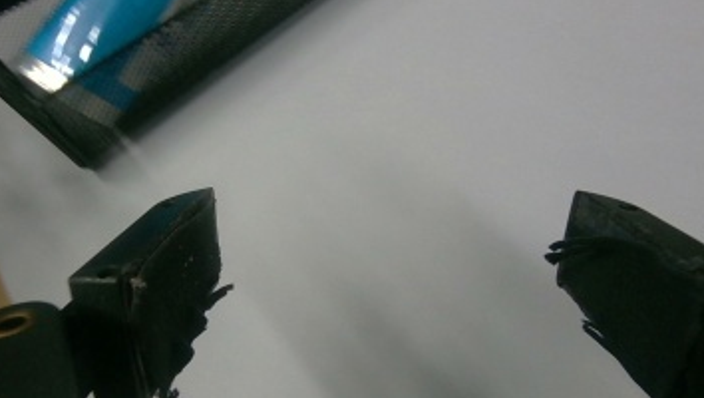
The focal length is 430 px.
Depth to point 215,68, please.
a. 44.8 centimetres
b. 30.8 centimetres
b
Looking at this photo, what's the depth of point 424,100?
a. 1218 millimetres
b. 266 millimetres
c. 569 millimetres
b
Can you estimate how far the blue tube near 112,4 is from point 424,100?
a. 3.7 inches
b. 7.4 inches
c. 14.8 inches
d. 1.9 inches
b
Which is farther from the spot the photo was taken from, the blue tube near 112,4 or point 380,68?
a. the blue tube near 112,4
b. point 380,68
b
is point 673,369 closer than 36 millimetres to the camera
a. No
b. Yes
a
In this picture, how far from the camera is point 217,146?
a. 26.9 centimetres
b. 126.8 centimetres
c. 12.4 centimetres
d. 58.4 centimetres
a
